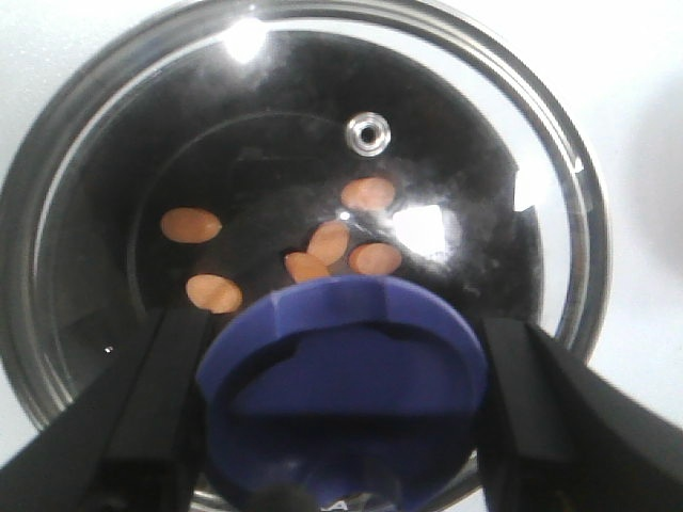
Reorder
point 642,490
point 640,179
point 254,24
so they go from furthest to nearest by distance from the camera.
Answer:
point 640,179
point 254,24
point 642,490

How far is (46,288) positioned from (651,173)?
12.22 inches

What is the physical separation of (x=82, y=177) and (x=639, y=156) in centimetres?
29.0

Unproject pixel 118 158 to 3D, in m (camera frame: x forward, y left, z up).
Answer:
(0.170, 0.072, 0.024)

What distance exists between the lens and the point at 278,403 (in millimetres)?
82

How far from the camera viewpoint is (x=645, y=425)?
65 millimetres

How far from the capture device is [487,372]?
0.276 ft

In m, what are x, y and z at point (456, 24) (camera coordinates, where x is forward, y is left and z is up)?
(0.136, -0.029, 0.054)

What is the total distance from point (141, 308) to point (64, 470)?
0.149 metres

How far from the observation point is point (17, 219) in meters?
0.145

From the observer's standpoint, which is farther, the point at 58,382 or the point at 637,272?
the point at 637,272

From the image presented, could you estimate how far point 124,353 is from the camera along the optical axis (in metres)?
0.081

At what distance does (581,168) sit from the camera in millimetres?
147

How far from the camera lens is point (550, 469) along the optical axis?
0.069 metres

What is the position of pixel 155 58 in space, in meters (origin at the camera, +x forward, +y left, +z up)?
(0.147, 0.052, 0.048)

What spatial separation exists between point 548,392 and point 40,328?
5.45 inches

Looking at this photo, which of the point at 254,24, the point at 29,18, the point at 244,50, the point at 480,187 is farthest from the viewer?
the point at 29,18

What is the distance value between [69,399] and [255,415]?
0.100 metres

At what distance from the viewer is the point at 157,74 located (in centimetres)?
16.1

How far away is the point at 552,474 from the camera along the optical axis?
0.070 m

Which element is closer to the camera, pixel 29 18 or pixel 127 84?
pixel 127 84

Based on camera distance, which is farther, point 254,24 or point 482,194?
point 482,194

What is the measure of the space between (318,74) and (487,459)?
0.472 feet
